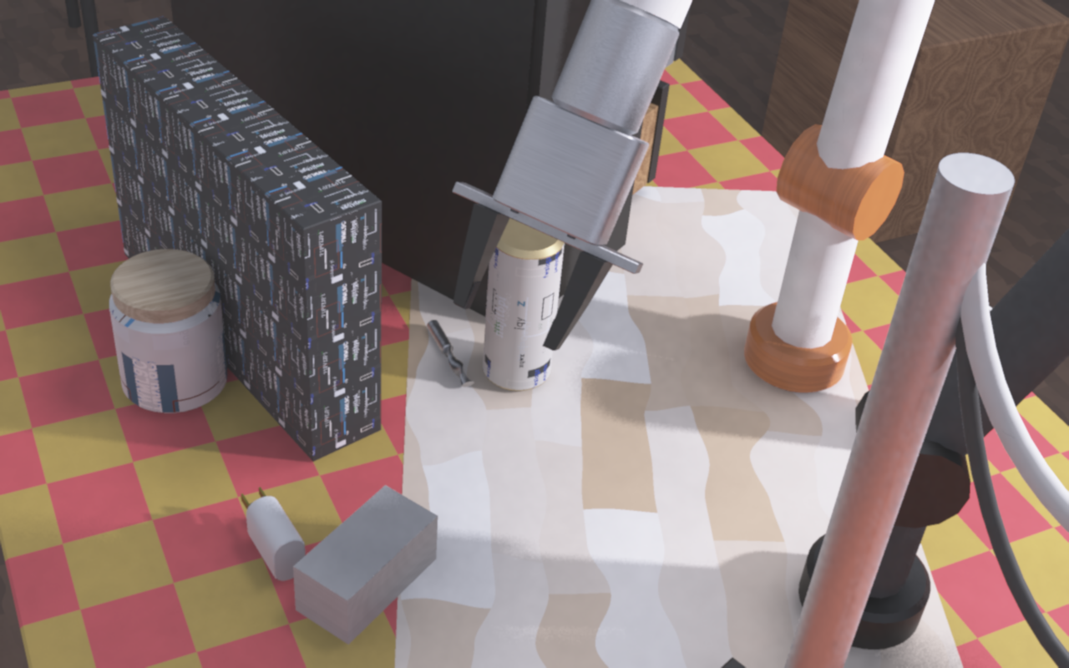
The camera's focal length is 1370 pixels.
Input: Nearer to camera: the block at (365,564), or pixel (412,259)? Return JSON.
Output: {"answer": "block at (365,564)"}
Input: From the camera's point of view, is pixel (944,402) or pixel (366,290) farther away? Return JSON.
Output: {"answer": "pixel (366,290)"}
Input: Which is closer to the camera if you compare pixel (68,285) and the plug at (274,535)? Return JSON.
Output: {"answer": "plug at (274,535)"}
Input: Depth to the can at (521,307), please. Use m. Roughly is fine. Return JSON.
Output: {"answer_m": 1.00}
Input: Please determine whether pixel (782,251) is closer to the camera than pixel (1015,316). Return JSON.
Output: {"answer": false}
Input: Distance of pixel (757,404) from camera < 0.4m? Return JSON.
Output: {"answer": false}
